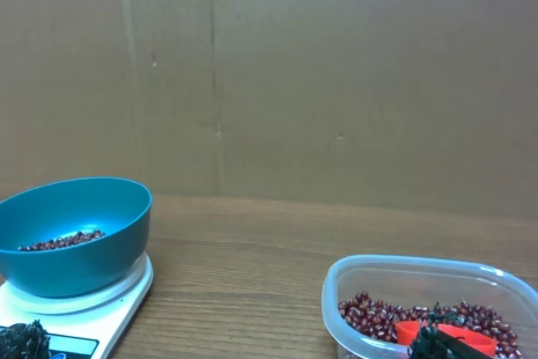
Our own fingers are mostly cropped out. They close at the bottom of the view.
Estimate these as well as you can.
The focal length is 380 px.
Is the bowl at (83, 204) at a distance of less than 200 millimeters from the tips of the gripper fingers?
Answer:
no
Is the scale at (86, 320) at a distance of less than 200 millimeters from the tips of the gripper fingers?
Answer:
no
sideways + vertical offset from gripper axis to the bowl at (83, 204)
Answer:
left 179 millimeters, down 114 millimeters
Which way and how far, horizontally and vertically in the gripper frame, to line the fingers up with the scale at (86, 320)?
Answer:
left 134 millimeters, down 167 millimeters
